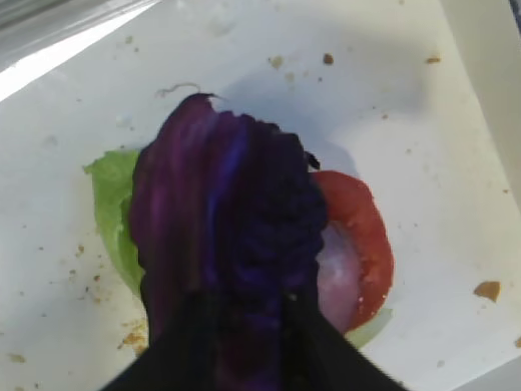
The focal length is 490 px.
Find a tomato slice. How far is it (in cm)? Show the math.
Pixel: (352, 209)
Edges: (343, 174), (375, 314)
Span in pixels = √((375 - 343)² + (314 - 174)²) = 144 px
Real span ≈ 5.1 cm
Distance from the camera = focal length · real span / span in pixels = 490 · 5.1 / 144 = 17.4 cm
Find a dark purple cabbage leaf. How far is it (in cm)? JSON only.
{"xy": [227, 212], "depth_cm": 12.3}
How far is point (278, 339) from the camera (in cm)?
11.9
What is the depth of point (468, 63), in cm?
17.6
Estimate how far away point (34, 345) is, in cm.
19.4
